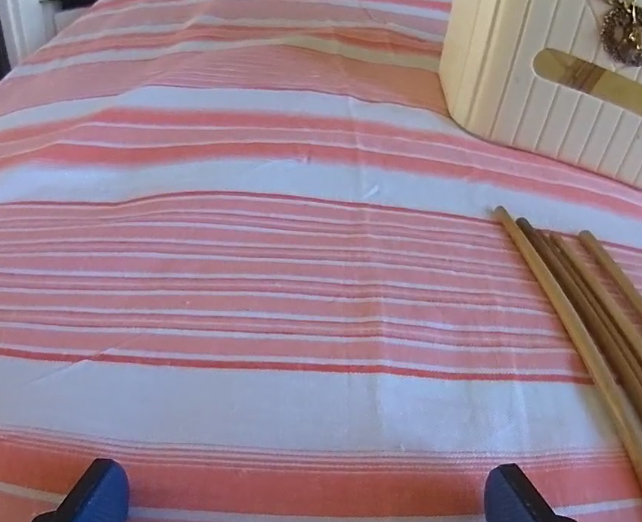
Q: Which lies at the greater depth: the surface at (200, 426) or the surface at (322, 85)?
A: The surface at (322, 85)
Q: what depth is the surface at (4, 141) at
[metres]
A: 0.225 metres
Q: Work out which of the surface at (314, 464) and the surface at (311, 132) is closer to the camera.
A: The surface at (314, 464)
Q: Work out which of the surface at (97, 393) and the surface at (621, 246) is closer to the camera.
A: The surface at (97, 393)
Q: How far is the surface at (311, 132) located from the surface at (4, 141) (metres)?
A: 0.180 metres
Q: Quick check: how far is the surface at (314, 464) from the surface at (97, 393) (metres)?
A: 0.065 metres
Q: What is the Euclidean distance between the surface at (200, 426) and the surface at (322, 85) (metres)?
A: 0.225 metres
